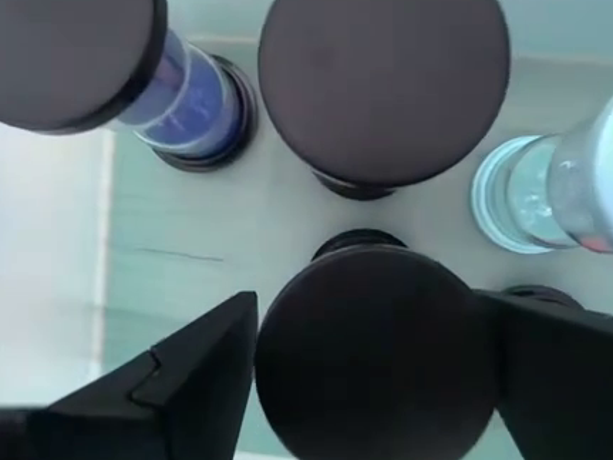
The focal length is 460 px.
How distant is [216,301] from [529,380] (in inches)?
5.38

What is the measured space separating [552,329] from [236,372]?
0.185 ft

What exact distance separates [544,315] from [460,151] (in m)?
0.032

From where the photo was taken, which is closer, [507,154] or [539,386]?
[539,386]

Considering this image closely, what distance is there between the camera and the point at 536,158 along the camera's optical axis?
0.128 m

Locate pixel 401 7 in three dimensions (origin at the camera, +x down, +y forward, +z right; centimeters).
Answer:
(-4.0, 8.2, 1.7)

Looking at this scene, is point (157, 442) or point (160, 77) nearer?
point (157, 442)

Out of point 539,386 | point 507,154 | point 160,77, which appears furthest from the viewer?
point 507,154

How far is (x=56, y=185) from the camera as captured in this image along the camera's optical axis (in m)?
0.197

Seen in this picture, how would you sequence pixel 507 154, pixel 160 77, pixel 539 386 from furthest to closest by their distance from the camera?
1. pixel 507 154
2. pixel 160 77
3. pixel 539 386

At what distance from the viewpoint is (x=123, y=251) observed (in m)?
0.196

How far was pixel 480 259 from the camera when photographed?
18.2 centimetres

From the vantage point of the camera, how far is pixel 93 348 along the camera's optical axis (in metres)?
0.199

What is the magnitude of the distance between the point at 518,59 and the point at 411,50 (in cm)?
12.0

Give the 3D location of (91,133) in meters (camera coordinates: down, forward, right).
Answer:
(-0.040, 0.195, -0.089)

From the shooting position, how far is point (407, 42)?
8.2 centimetres

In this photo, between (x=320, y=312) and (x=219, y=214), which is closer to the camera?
(x=320, y=312)

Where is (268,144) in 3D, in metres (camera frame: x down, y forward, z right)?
(-0.035, 0.188, -0.015)

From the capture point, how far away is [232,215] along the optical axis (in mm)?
191

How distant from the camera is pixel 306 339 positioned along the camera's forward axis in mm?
83

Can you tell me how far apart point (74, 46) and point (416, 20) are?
2.52 inches

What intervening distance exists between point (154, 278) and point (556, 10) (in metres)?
0.193

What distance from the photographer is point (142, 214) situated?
19.4cm
